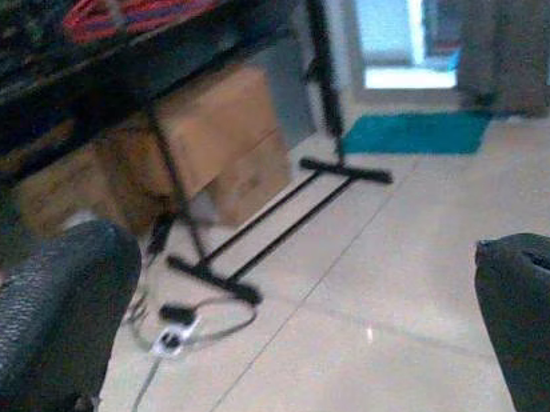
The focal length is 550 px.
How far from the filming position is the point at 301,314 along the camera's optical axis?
1.300 meters

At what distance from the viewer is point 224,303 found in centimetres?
138.8

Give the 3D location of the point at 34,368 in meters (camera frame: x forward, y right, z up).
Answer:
(0.064, -0.029, -0.019)

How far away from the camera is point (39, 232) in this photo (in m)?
1.417

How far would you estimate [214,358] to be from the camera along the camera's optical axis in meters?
1.242

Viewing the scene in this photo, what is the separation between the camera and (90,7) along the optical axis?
1164 mm

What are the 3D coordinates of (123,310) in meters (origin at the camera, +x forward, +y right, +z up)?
(0.098, -0.027, -0.019)

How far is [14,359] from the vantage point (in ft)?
0.206

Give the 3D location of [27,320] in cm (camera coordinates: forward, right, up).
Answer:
(6.6, -3.0, -1.4)

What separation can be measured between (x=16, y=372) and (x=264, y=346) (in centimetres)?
121.6

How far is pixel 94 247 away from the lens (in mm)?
82

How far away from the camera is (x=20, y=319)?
2.61 inches

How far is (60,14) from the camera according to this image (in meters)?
1.300
